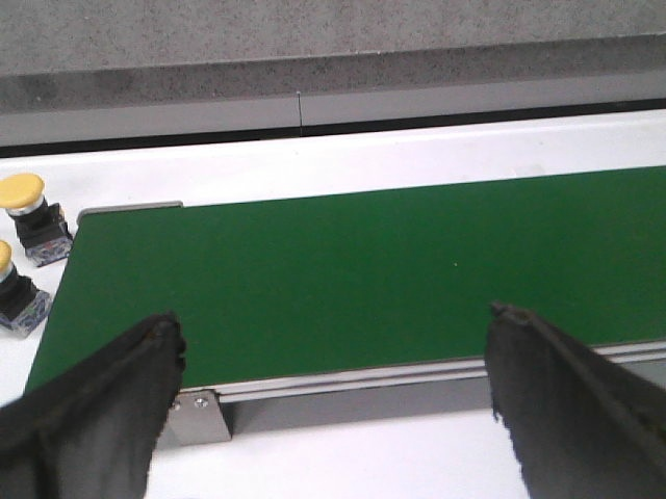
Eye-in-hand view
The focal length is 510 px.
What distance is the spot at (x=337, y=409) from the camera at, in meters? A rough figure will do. 0.35
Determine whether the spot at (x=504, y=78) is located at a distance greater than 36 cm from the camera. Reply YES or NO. YES
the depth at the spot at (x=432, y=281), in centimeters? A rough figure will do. 34
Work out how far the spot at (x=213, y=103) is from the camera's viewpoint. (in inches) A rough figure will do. 21
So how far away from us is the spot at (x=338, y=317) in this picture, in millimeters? 322
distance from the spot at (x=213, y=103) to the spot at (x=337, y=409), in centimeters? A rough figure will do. 33
